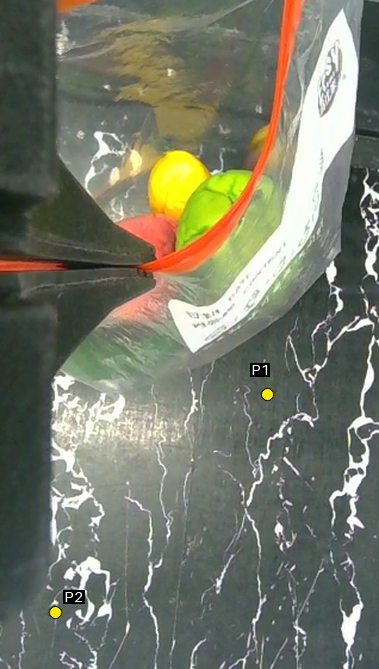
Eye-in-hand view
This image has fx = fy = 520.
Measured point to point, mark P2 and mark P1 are 206 millimeters apart.
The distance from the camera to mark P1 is 391 millimeters.
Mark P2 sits 374 millimeters from the camera.
